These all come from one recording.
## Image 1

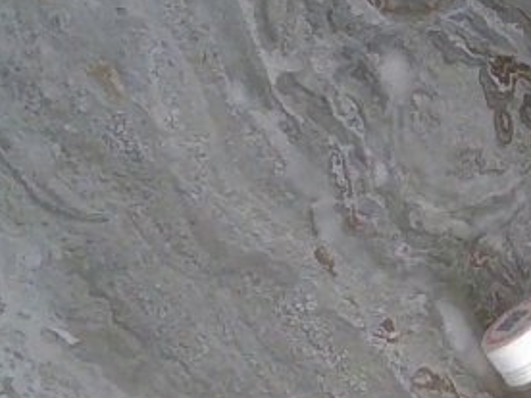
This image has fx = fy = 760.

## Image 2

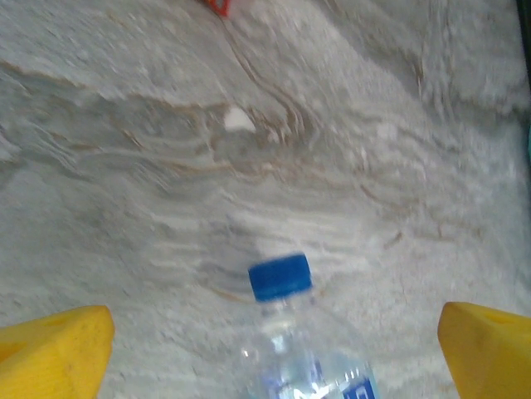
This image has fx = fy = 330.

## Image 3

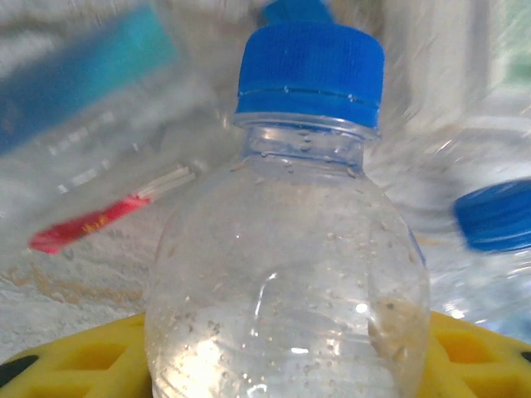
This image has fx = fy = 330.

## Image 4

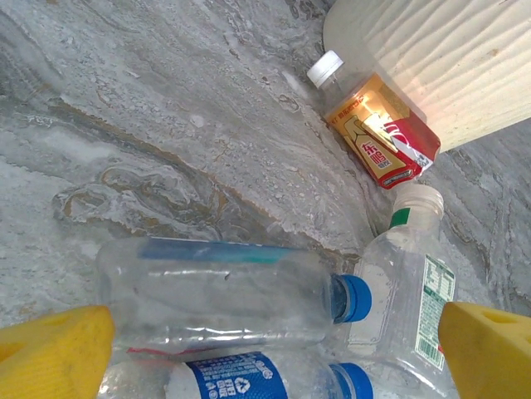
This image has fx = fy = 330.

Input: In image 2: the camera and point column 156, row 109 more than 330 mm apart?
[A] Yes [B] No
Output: [B] No
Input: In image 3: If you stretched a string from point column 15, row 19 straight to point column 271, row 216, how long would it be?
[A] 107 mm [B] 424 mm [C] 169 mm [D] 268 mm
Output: [C] 169 mm
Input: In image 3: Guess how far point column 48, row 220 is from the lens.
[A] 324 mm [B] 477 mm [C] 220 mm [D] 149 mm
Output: [D] 149 mm
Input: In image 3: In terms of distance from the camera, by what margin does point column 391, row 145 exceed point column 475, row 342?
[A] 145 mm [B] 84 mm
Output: [B] 84 mm
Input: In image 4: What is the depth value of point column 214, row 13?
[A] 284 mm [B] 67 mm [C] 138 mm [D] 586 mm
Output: [A] 284 mm
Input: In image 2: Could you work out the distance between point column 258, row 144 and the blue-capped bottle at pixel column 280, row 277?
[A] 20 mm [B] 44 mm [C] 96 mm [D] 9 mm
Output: [C] 96 mm
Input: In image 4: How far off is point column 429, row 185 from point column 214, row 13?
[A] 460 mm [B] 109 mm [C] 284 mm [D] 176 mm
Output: [C] 284 mm
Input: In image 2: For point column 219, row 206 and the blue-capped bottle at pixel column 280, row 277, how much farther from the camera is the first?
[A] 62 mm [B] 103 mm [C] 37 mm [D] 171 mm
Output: [C] 37 mm
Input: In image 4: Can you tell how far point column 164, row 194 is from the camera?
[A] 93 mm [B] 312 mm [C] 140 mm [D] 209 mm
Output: [D] 209 mm
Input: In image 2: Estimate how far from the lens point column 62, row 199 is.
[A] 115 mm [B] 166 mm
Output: [B] 166 mm
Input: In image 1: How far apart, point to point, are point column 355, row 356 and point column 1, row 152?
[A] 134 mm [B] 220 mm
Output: [A] 134 mm
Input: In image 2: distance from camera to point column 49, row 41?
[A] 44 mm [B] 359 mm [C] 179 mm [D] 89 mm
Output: [C] 179 mm
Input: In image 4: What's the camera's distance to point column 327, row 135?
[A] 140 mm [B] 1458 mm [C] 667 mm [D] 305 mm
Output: [D] 305 mm
